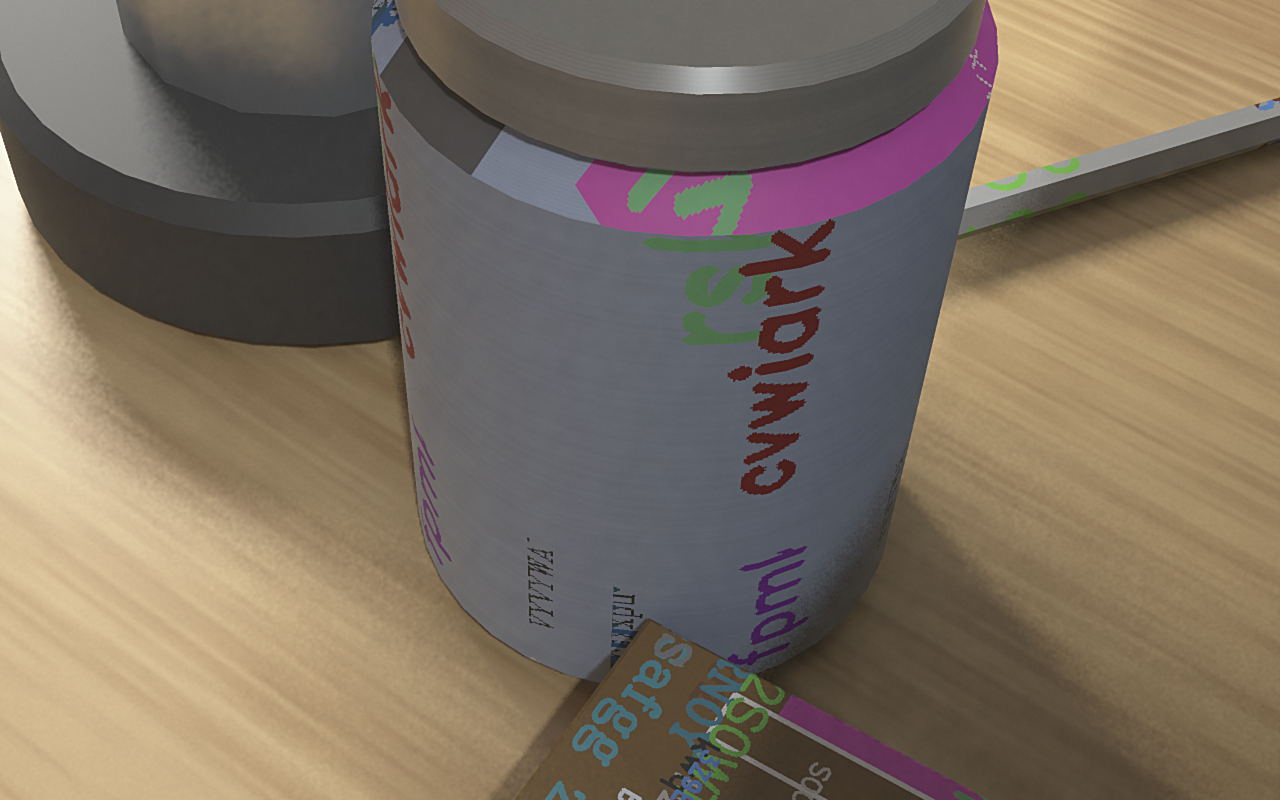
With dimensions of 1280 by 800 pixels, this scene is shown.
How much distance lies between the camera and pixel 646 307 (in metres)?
0.212

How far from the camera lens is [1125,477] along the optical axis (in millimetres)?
315

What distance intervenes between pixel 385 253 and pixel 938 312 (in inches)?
4.19

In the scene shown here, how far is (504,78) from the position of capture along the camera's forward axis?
0.650 feet

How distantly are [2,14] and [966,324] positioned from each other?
0.190 meters

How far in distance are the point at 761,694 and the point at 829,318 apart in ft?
0.198

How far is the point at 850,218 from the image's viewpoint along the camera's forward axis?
207mm

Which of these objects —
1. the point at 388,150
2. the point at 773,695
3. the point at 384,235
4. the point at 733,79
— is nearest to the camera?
the point at 733,79

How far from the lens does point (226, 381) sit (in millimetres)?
323

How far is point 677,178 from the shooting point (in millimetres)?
202

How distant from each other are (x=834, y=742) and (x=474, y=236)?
8.7cm

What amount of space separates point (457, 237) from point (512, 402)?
0.086 ft

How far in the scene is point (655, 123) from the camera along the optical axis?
19.4 centimetres

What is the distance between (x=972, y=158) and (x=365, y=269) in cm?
12.5

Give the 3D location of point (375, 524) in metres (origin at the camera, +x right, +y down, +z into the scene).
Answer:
(-0.045, 0.021, 0.303)

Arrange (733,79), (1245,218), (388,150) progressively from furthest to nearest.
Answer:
(1245,218), (388,150), (733,79)

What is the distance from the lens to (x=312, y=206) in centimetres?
30.3

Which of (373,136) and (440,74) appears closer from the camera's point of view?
(440,74)

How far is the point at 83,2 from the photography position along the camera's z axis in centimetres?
33.6

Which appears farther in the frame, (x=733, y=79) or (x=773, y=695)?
(x=773, y=695)

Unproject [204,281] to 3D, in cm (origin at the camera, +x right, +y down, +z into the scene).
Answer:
(-7.7, -2.1, 31.4)

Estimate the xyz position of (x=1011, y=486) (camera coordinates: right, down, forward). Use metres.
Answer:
(0.065, 0.015, 0.313)

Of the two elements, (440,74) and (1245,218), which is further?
(1245,218)
